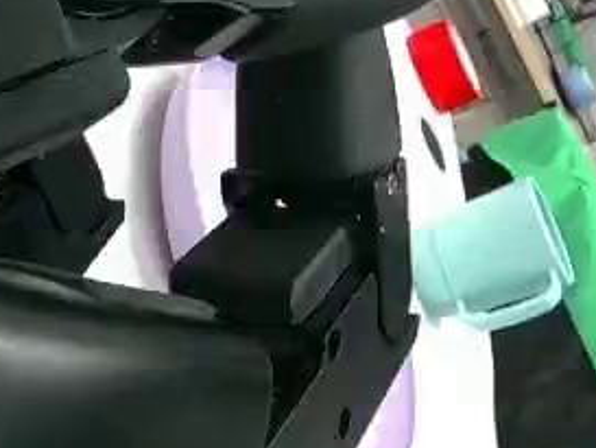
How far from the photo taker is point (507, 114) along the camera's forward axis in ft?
6.673

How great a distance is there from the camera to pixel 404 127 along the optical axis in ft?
2.402

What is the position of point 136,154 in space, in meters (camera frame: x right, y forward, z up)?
(-0.057, 0.302, 0.025)

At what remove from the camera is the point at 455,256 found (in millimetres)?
568

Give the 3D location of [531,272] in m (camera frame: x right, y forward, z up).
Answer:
(0.147, 0.547, -0.030)

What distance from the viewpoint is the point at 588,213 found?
1073 mm

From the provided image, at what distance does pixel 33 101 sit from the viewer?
0.071m

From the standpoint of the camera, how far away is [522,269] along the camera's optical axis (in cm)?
54.9

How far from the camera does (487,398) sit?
0.649m

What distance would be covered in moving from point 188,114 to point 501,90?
1826 millimetres

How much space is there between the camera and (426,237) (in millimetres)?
585

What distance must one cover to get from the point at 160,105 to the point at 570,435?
710 mm

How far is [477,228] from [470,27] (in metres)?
1.504

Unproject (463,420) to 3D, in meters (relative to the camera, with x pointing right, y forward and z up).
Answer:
(0.108, 0.573, -0.128)

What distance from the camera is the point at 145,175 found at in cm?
30.1
